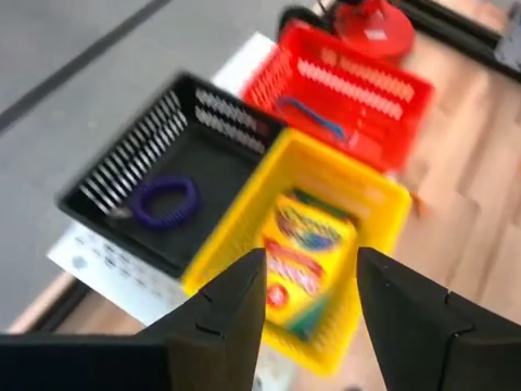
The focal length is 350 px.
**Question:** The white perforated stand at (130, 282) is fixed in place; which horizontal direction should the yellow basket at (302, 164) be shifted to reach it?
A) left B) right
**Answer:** A

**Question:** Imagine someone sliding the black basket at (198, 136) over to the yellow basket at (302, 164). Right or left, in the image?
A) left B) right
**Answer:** B

